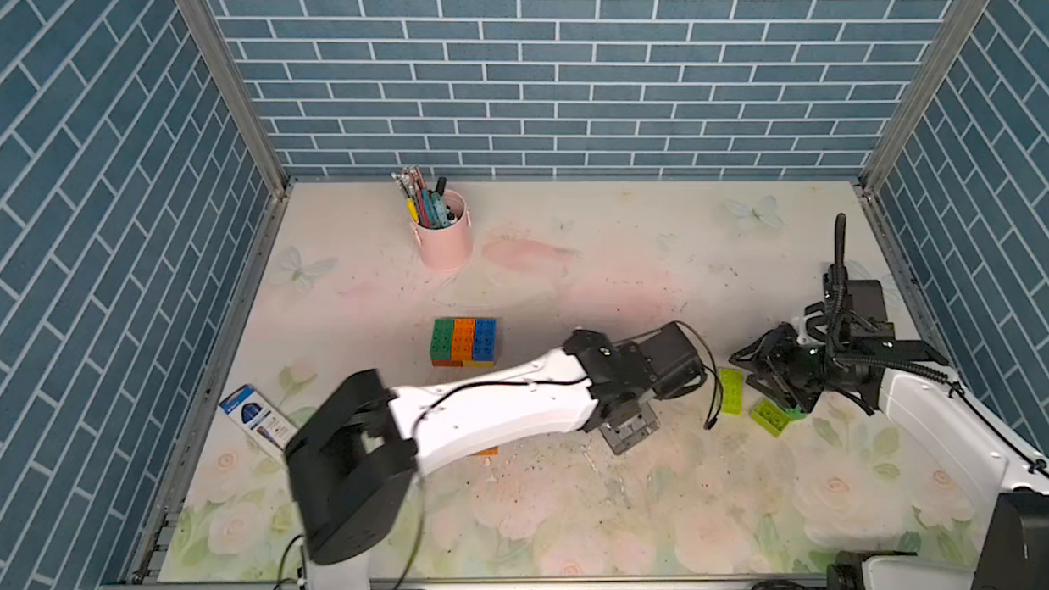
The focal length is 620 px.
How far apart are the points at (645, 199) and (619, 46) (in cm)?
31.0
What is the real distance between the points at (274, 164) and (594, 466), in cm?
83.2
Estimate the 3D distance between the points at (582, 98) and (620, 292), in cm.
35.3
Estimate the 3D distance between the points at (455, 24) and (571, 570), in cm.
81.7
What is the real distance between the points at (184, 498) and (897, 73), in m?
1.303
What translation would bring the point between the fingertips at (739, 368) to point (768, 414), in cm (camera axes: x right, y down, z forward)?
5.3, 7.5, 3.1
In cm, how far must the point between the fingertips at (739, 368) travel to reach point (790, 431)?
13.4
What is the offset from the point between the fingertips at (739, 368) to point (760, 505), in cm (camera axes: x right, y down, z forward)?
2.0, 18.1, -2.9
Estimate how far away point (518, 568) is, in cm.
79.9
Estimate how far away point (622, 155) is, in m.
1.239
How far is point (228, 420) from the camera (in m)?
0.910
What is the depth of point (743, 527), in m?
0.830
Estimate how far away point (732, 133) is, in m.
1.192
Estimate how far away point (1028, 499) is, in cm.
43.8
